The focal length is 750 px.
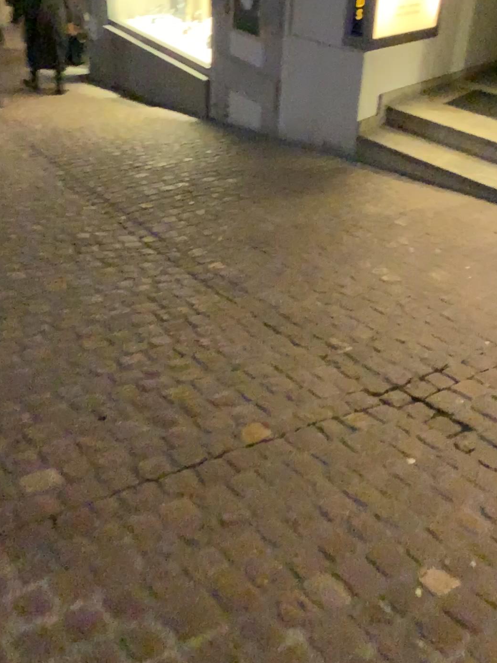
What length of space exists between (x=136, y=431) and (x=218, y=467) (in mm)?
311

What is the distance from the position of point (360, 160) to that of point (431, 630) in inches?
150

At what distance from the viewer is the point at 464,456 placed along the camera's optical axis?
7.22 ft

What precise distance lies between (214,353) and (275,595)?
1.24 metres

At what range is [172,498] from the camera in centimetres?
196

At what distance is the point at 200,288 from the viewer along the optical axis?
3323 millimetres

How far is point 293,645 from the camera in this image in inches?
59.9

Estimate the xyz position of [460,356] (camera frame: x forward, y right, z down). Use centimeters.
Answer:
(274, 78, 9)

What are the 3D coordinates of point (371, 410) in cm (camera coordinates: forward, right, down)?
(242, 40, 25)

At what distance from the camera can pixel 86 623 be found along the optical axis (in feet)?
5.14

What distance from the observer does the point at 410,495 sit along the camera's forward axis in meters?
2.01

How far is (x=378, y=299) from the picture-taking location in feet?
10.5

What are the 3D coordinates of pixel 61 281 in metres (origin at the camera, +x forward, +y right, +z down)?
(3.35, -0.82, -0.22)

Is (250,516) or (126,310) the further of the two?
(126,310)

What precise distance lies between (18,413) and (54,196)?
8.68 feet

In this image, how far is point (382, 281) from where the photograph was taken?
11.0ft

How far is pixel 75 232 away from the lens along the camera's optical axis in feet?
13.2

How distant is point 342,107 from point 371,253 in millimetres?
1695

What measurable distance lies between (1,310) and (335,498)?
171 centimetres
